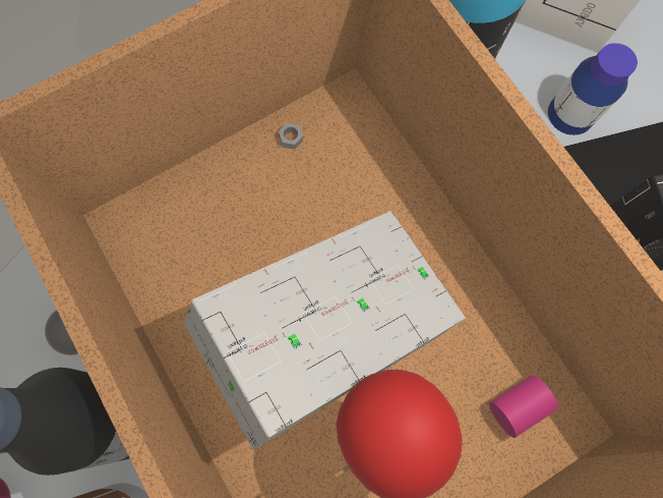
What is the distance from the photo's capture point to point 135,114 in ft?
1.429

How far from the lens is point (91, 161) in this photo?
45.5 cm

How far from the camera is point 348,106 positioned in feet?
1.829

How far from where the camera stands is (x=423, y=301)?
0.429 meters

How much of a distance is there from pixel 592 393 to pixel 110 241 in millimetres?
411

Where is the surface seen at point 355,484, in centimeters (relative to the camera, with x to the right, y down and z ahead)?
(1.8, 18.0, 47.0)

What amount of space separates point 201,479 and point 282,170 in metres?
0.265

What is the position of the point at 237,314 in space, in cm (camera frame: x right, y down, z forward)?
(-5.9, 4.1, 37.8)

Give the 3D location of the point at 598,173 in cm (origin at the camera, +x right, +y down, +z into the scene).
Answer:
(23.2, -6.6, 54.3)

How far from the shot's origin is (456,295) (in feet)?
1.685

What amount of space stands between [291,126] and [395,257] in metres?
0.172

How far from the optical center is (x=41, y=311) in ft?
1.636

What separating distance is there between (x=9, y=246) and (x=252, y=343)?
3.595 ft

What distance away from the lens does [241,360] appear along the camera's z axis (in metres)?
0.365

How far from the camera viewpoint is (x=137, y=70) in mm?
395

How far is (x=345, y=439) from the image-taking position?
1.171 feet
